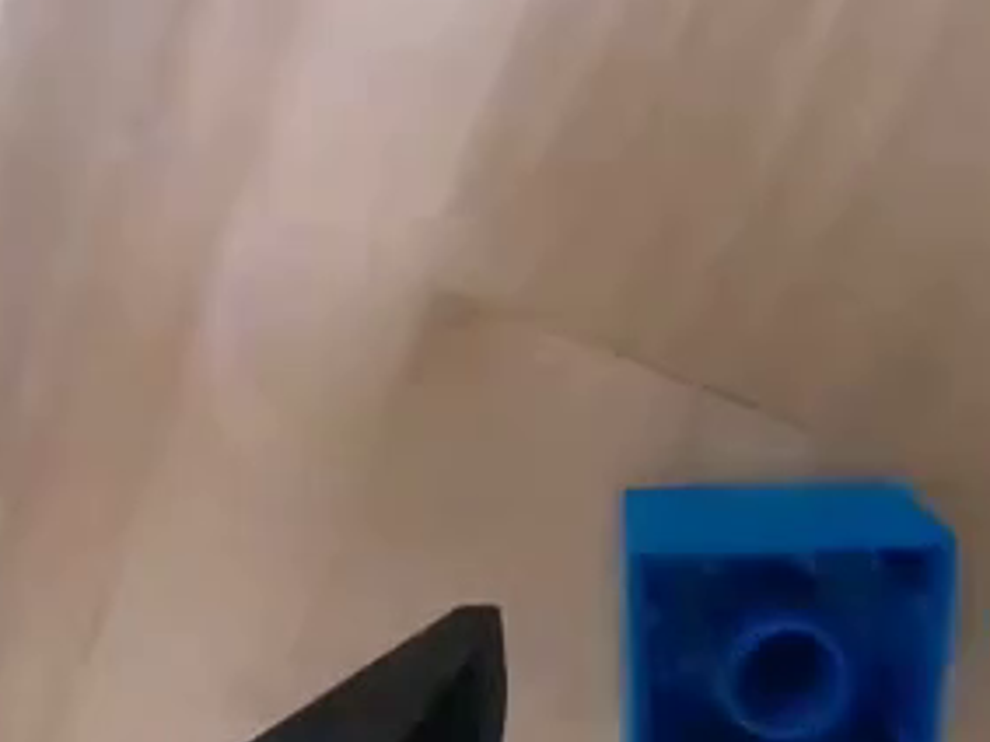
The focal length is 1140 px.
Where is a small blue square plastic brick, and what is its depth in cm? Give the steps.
Pixel: (792, 579)
Opposite edges: (627, 659), (946, 659)
Size in the image = 946 - 627 = 319 px
Real size: about 3.3 cm
Distance = focal length * real size / size in the image = 1140 * 3.3 / 319 = 11.8 cm
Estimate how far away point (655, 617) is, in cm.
11.4
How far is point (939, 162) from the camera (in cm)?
12.4
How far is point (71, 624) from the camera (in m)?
0.132
